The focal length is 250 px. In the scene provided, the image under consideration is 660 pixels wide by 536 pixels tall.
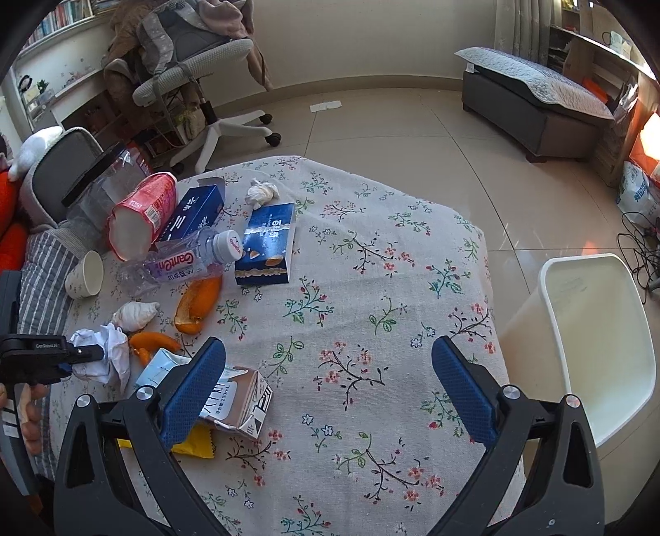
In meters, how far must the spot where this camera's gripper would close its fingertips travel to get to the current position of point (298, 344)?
0.085

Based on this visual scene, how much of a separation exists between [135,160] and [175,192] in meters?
0.136

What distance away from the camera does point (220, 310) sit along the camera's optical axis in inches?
9.58

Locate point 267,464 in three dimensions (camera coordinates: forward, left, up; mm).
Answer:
(151, 49, -152)

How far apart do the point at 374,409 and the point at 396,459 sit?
4.4 centimetres

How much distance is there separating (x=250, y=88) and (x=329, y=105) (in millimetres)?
632

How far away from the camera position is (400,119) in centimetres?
96.6

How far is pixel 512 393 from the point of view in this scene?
6.1 cm

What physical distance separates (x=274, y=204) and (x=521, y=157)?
3.262ft

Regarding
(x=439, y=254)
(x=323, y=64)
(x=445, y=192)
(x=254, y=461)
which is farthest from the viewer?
(x=323, y=64)

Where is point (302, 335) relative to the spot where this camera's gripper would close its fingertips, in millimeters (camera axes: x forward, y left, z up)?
(80, 24, -19)

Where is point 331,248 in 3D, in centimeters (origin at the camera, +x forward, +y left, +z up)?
(26.3, -0.1, 2.1)

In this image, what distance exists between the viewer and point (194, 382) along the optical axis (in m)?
0.077

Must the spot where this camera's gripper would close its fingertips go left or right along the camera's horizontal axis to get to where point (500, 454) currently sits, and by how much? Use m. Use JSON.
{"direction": "right", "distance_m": 0.041}

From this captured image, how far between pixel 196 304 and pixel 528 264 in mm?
674

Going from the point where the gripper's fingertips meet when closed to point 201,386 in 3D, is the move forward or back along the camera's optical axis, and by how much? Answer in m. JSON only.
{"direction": "back", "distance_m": 0.047}

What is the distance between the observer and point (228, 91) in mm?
1319

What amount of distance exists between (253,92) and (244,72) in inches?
6.73

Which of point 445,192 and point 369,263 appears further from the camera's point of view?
point 445,192

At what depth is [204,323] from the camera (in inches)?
9.38

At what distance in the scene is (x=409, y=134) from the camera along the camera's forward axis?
877 millimetres

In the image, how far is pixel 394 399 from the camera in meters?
0.165

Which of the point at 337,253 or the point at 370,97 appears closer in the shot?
the point at 337,253

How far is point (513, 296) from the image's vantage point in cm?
45.6

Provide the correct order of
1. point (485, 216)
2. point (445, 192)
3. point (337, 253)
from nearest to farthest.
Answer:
point (337, 253) < point (485, 216) < point (445, 192)

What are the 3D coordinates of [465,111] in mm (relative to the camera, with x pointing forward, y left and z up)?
(986, -693, 813)

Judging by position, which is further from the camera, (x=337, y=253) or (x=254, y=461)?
(x=337, y=253)
